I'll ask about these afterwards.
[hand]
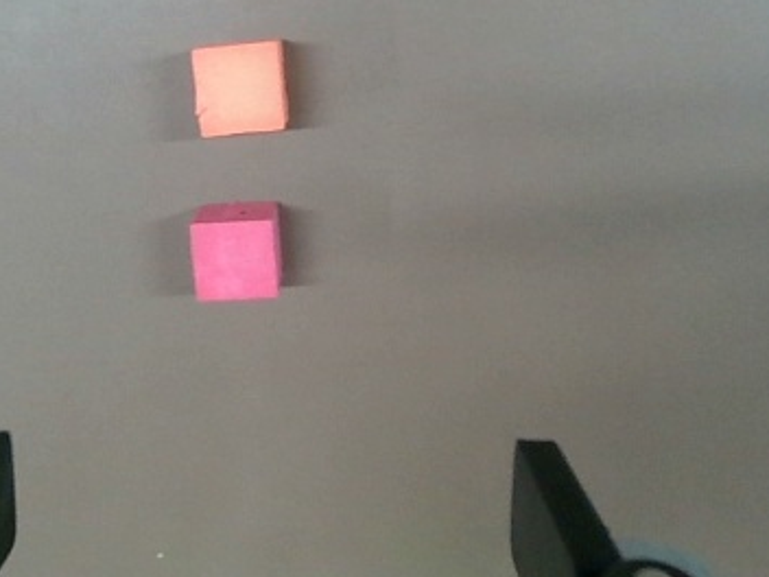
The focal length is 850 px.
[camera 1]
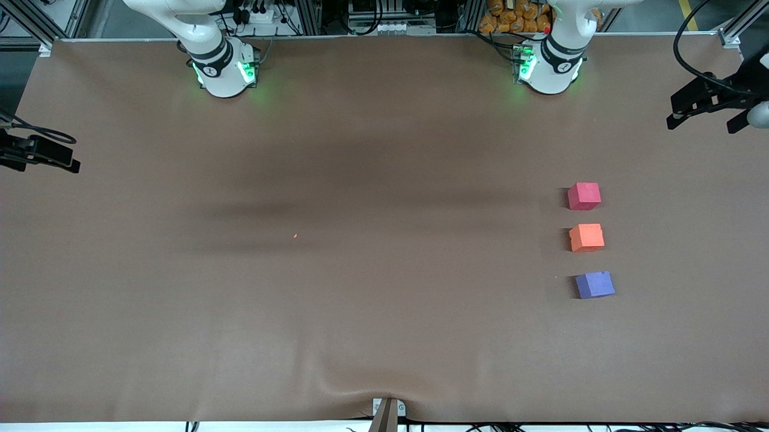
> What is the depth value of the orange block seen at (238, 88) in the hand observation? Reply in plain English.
Relative to the camera, the orange block seen at (238, 88) in the hand observation sits at a depth of 58.9 cm.
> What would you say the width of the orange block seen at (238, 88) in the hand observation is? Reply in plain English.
The real width of the orange block seen at (238, 88) in the hand observation is roughly 6.4 cm.
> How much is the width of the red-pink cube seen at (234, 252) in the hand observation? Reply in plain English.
A gripper closing on the red-pink cube seen at (234, 252) in the hand observation needs an opening of about 6.6 cm.
